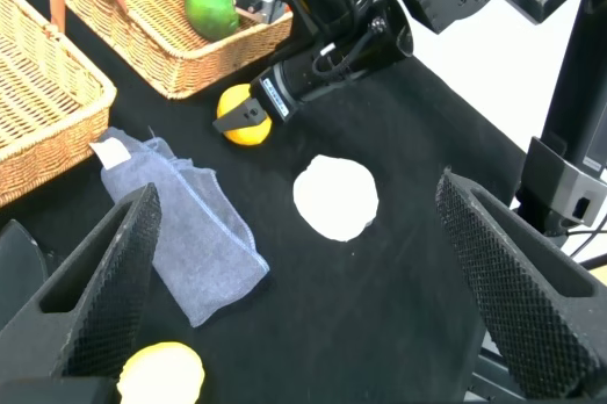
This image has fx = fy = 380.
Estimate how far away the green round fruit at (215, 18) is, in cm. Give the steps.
Actual span ~ 6.7 cm
Opposite edges: (188, 18), (238, 18)
Apparent span = 238 - 188 = 50 px
Distance from the camera = focal length * actual span / apparent span = 380 * 6.7 / 50 = 50.9 cm
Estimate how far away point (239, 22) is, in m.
0.523
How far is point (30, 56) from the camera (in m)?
0.391
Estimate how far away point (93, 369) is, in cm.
7.9
